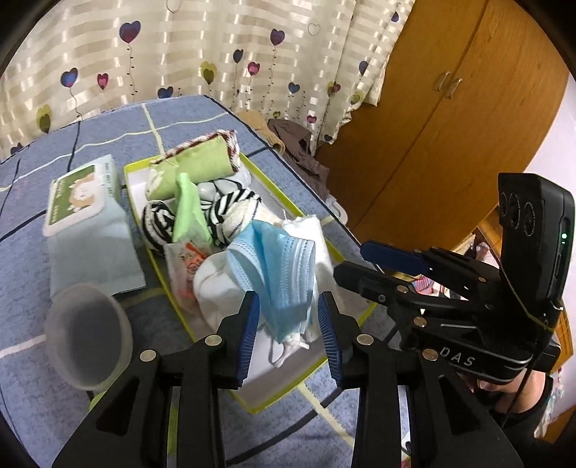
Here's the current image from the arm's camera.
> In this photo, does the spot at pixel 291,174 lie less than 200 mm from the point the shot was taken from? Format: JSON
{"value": false}
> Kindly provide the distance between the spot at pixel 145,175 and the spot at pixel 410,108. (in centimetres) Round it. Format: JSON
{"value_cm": 90}
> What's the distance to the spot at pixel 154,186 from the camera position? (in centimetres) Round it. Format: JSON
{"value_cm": 21}
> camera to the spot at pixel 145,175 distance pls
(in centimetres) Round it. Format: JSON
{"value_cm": 23}
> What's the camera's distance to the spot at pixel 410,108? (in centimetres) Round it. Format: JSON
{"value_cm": 65}
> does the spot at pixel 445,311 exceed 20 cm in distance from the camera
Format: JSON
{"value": false}
